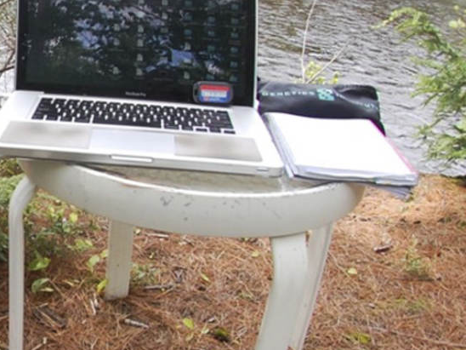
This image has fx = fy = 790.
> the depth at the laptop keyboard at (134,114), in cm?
112.7 cm
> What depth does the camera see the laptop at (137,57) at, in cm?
116.6 cm
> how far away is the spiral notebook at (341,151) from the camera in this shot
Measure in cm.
107.4 cm
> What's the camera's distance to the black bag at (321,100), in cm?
123.1 cm
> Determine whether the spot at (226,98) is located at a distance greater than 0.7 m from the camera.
Yes
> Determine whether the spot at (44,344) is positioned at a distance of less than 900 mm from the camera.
No
